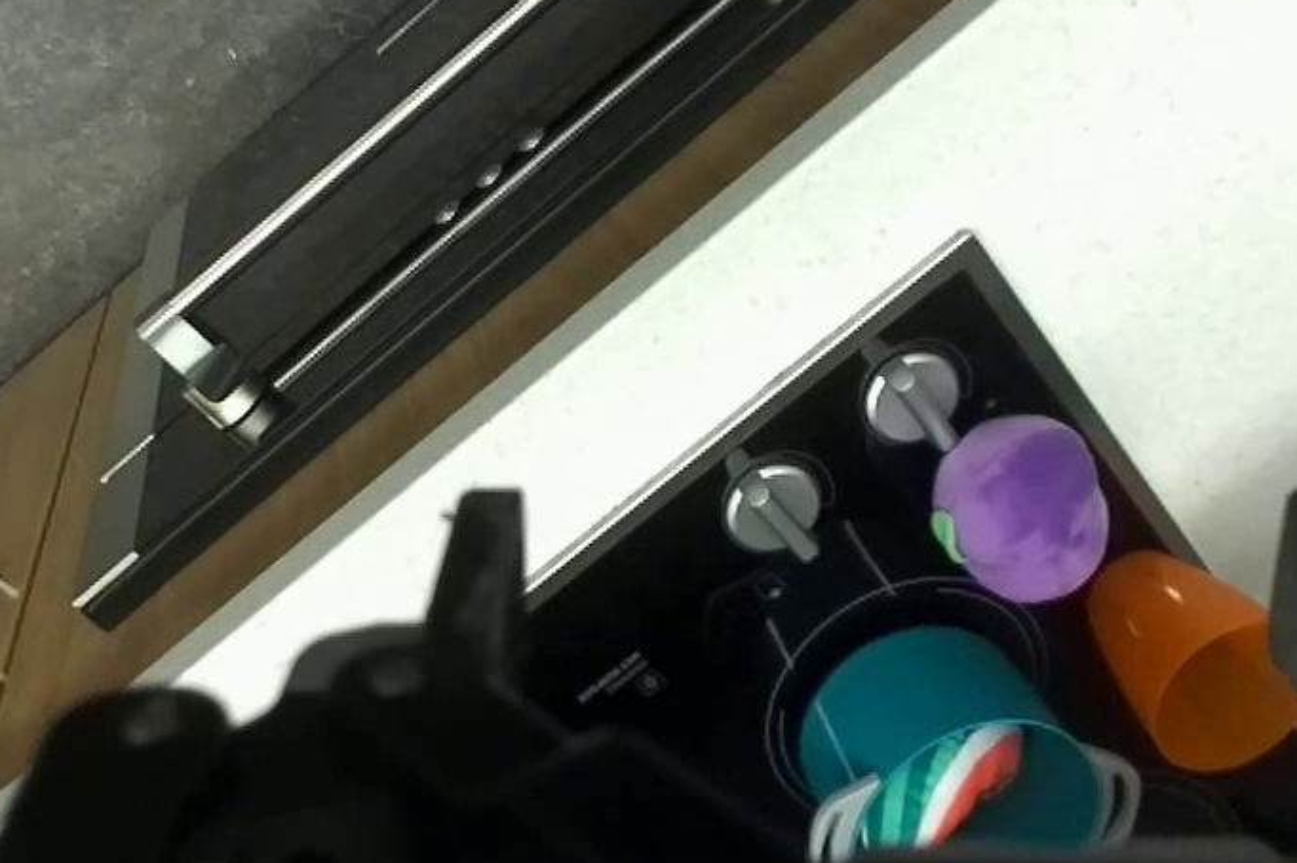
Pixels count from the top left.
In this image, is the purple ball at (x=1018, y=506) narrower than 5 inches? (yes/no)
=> yes
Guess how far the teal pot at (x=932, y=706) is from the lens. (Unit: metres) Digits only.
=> 0.571
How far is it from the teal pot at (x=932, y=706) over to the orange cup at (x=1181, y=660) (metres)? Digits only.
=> 0.103
